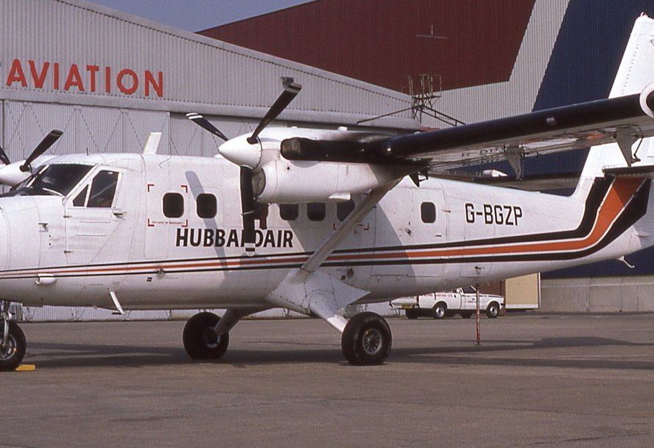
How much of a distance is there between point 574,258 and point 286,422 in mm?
11480

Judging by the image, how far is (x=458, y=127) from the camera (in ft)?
51.7

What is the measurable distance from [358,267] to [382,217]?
0.96 m

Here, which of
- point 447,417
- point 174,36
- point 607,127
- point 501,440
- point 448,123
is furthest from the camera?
point 448,123

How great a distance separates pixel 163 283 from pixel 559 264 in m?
7.84

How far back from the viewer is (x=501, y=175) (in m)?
21.2

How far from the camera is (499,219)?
19365mm

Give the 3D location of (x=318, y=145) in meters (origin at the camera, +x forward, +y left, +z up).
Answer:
(16.13, 0.12, 1.17)

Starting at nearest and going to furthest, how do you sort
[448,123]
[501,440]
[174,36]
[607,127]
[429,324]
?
[501,440] < [607,127] < [429,324] < [174,36] < [448,123]

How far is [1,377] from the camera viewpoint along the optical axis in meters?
14.5

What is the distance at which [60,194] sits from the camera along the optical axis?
1552 cm

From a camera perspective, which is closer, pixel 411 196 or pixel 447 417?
pixel 447 417

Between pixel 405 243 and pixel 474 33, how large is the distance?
45885 mm

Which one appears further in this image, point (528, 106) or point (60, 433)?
point (528, 106)

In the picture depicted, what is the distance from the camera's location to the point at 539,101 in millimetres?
58105

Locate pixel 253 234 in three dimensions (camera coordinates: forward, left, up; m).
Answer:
(16.93, 1.13, -0.17)

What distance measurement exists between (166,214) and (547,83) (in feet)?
146

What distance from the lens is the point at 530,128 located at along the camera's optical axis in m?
14.7

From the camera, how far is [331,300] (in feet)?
57.4

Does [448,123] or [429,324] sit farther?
[448,123]

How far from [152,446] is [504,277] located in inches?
487

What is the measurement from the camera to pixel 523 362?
16835mm

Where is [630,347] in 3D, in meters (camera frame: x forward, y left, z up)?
(20.70, -5.82, -2.37)
